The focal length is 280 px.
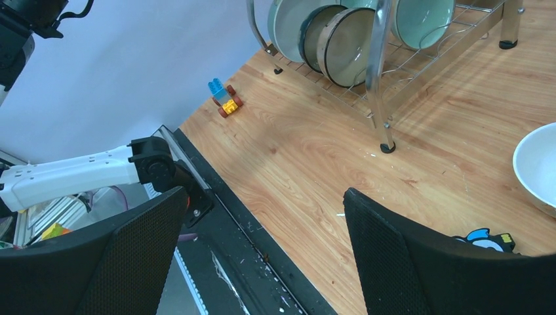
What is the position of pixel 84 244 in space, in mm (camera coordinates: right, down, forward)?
(-50, 23, 73)

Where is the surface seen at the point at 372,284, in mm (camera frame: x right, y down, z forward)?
(37, 49, 106)

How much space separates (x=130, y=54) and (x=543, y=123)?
0.828 m

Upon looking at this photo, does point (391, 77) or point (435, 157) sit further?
point (391, 77)

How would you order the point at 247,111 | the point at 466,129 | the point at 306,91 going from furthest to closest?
the point at 247,111 > the point at 306,91 > the point at 466,129

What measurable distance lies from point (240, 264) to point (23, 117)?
2.048 ft

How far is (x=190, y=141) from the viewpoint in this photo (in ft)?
2.416

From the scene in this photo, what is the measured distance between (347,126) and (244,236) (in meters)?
0.271

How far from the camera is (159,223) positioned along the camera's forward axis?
4.53 inches

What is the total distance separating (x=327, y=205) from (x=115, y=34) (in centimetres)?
64.0

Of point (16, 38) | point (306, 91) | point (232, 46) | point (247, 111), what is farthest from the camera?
point (232, 46)

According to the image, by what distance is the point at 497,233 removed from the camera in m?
0.326

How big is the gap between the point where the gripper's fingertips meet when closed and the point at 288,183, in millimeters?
363

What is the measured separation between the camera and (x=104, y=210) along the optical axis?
73.9 cm

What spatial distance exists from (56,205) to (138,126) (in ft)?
1.133

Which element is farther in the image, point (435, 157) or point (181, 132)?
point (181, 132)

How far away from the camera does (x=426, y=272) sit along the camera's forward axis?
0.068 m

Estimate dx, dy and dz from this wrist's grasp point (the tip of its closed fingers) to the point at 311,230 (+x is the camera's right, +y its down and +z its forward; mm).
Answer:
(61, 96, 289)

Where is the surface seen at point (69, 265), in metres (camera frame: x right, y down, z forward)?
(-0.048, 0.026, 0.065)

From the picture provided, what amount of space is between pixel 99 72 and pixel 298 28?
1.657 ft

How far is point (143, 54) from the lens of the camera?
729 millimetres

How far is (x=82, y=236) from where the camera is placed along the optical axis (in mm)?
81

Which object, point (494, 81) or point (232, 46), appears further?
point (232, 46)

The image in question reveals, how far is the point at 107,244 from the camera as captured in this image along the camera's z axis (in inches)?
3.16

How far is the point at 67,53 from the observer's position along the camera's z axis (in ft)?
2.105

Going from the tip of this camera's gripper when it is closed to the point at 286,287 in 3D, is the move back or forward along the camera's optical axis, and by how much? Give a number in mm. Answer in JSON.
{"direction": "forward", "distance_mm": 258}

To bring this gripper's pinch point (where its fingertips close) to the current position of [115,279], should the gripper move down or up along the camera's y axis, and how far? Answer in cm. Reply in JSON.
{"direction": "down", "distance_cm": 1.8}
